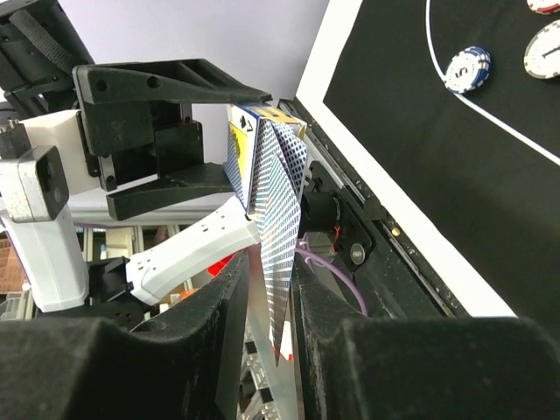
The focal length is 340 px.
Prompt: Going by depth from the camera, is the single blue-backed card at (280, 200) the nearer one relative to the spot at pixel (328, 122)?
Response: Yes

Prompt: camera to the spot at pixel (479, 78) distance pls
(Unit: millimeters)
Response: 324 millimeters or so.

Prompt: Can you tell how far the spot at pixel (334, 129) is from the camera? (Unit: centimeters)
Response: Roughly 55.3 centimeters.

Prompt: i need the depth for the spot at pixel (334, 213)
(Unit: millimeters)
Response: Close to 528 millimeters.

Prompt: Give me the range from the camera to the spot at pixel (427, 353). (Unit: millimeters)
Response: The spot at pixel (427, 353) sits about 32 millimeters away.

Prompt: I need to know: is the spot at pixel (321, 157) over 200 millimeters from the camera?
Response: Yes

